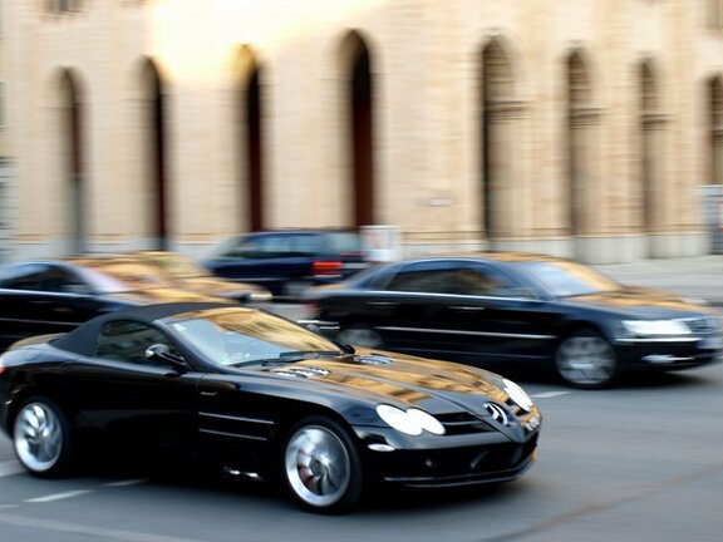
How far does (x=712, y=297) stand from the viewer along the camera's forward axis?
26.7m

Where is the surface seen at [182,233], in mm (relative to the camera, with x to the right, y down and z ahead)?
(-5620, -1163, 40515)

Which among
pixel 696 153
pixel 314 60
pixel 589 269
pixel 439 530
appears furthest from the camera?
pixel 696 153

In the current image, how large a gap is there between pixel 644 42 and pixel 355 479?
125 ft

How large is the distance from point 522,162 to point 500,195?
3.93 ft

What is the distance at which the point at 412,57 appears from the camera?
35942mm

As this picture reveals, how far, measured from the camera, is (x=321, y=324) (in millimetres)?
16108

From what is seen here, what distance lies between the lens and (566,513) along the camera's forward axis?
768 cm

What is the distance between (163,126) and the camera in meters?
49.0

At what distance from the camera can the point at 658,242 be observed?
44311mm

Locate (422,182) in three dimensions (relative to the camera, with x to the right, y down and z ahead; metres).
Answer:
(1.69, -2.46, 35.82)

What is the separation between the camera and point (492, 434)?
25.4 ft

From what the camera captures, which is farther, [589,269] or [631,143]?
[631,143]

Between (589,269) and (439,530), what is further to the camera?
(589,269)

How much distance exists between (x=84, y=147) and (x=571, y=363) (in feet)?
111

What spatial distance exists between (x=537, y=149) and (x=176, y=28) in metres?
12.0

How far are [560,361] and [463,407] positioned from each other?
6197mm

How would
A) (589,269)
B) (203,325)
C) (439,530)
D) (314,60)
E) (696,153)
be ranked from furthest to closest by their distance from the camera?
(696,153) > (314,60) > (589,269) > (203,325) > (439,530)

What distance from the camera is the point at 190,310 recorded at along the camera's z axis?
9192 millimetres

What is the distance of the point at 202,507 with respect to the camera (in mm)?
8146

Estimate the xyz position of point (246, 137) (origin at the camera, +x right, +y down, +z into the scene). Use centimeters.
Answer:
(-380, -443, 4271)

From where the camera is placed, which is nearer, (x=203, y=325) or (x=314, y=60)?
(x=203, y=325)

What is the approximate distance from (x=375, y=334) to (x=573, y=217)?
27423mm
